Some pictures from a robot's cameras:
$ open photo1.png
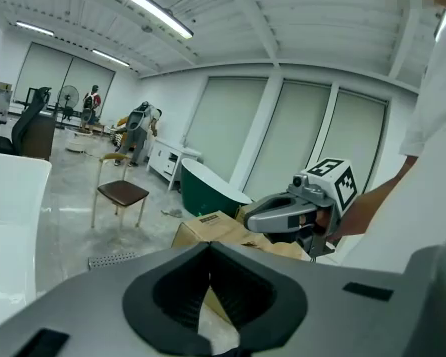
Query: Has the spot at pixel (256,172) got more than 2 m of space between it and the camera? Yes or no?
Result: Yes
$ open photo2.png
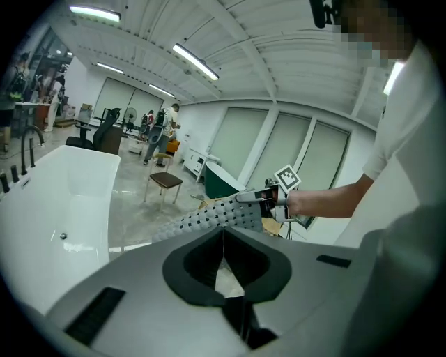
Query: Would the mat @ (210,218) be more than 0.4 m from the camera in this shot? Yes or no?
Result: No
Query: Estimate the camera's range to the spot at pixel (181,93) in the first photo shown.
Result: 3.46 m
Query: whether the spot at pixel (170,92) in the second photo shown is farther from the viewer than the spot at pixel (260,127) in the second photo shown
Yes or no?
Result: Yes
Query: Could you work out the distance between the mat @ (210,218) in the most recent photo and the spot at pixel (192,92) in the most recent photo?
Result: 5.25 m
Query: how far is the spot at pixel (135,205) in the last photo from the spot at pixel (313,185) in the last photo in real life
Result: 3.01 m
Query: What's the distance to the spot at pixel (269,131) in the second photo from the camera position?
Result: 2.27 m
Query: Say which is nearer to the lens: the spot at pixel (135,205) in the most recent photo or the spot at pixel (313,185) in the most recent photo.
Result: The spot at pixel (135,205) in the most recent photo
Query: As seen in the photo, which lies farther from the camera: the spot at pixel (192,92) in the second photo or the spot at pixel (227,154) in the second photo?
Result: The spot at pixel (192,92) in the second photo
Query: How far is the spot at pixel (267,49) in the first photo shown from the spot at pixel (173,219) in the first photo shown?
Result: 2.80 m
